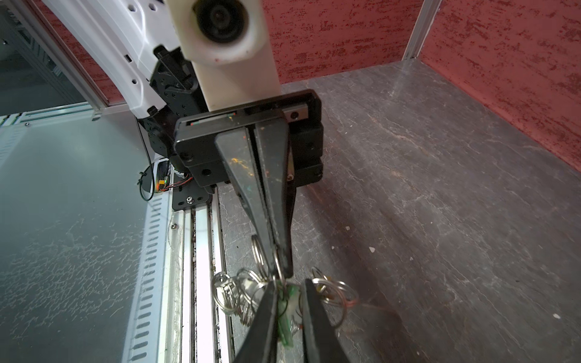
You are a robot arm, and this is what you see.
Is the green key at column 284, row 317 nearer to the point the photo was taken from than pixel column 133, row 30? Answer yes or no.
yes
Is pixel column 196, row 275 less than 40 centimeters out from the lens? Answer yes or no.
yes
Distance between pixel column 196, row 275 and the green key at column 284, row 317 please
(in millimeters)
about 294 millimeters
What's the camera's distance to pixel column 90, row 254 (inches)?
about 13.3 inches
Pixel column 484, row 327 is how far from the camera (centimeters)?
about 26.9 centimeters
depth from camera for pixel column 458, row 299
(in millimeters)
about 288 millimeters
